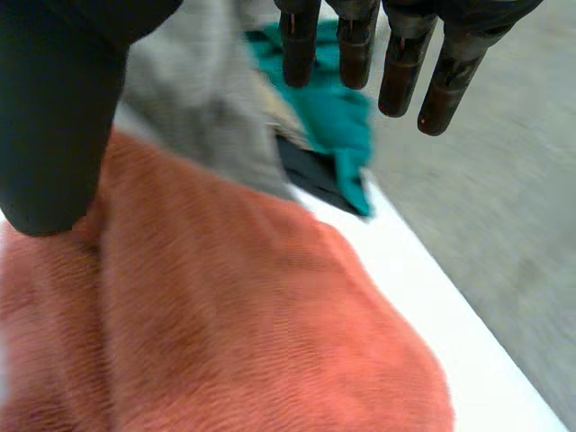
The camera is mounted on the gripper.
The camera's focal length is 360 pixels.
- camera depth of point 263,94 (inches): 18.5
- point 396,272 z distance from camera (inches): 18.1
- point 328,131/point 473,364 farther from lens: point 328,131
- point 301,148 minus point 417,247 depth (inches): -4.7
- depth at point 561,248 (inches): 21.4
